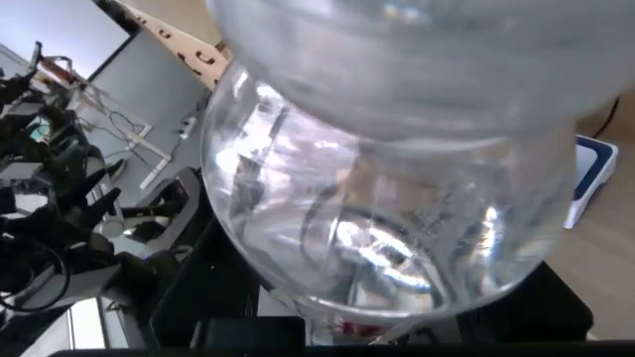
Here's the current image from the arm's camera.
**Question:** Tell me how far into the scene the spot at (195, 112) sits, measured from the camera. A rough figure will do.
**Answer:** 224 centimeters

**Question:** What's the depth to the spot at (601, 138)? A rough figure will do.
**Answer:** 47 centimeters

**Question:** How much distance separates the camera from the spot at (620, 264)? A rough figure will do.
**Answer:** 39 centimeters

